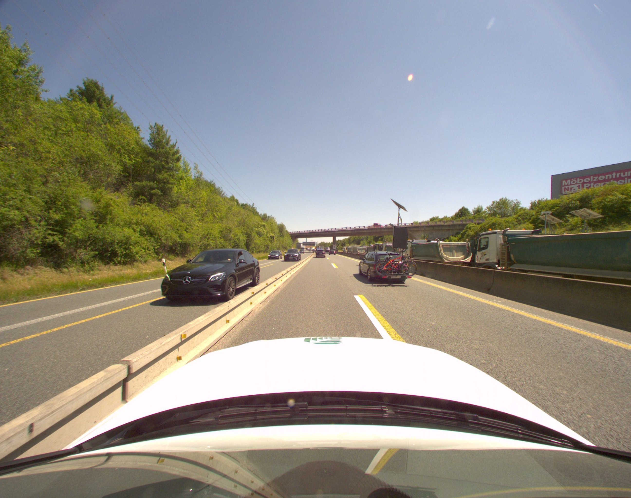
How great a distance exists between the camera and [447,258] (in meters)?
18.5

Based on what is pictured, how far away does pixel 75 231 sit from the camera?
11601 millimetres

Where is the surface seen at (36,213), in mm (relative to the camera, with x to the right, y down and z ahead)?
(-11374, -1366, 9469)

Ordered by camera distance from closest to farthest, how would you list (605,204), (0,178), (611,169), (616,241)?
(616,241) → (0,178) → (605,204) → (611,169)

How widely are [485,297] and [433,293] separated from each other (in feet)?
4.74

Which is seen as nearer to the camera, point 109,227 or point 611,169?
point 109,227

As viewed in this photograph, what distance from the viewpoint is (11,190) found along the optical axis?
9316mm

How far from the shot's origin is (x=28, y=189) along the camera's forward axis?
10.9 m

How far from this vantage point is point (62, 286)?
896 cm

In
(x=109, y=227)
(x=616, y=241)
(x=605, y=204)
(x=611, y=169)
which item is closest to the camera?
(x=616, y=241)

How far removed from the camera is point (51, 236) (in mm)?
10902

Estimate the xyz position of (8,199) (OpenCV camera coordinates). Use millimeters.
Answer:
(-12769, -1961, 9684)

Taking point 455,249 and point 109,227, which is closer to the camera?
point 109,227

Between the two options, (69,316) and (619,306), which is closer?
(619,306)

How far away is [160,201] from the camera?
2405cm

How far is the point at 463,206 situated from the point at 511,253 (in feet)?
250

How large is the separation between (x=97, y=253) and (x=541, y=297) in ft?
61.7

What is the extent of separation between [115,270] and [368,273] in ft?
48.4

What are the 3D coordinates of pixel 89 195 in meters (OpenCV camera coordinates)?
(-12.45, -2.77, 12.77)

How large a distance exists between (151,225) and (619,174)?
10175 centimetres

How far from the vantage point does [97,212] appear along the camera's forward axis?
14.3m

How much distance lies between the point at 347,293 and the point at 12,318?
843 centimetres

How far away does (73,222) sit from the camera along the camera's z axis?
38.9 feet
